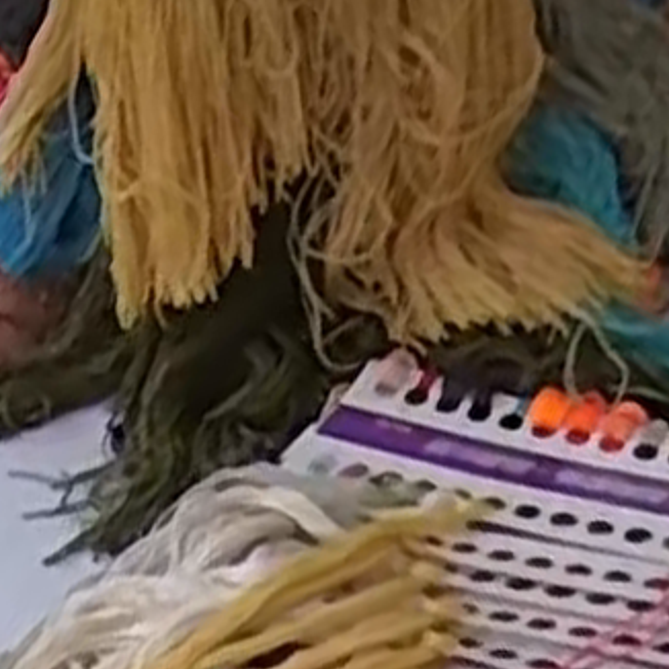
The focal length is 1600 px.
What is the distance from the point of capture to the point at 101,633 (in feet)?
1.742

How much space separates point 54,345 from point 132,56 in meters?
0.143

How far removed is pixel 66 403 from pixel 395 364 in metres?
0.145

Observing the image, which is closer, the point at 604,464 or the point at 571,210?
the point at 604,464

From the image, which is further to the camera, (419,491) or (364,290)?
(364,290)

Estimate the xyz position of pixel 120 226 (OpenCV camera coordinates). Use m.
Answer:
(-0.091, -0.046, 0.670)

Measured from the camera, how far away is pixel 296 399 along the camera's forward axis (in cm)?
67.0

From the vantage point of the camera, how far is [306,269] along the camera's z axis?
679mm

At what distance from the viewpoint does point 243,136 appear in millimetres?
644

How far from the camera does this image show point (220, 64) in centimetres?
63.3

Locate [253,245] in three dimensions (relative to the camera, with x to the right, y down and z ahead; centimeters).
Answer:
(-3.4, -3.7, 66.2)

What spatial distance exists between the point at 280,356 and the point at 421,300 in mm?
65

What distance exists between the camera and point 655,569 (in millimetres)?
554

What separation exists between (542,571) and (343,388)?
146 mm

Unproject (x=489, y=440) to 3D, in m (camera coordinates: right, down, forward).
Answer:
(0.062, 0.042, 0.647)

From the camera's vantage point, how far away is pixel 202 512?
0.576 meters

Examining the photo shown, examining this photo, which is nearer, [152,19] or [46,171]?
[152,19]

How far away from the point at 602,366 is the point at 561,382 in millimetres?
18

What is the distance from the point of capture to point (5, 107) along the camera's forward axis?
69.3 cm

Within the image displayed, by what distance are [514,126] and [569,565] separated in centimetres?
22.6

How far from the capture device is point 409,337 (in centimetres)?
68.7
